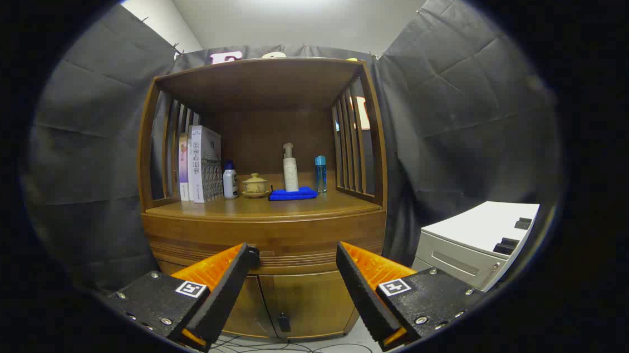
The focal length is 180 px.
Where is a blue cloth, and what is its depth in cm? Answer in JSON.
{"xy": [280, 195], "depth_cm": 50.4}
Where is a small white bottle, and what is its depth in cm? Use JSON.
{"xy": [228, 175], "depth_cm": 53.3}
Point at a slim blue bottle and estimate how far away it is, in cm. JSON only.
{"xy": [320, 160], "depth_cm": 58.5}
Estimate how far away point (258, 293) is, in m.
0.308
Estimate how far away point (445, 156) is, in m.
0.730
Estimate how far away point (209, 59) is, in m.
1.202
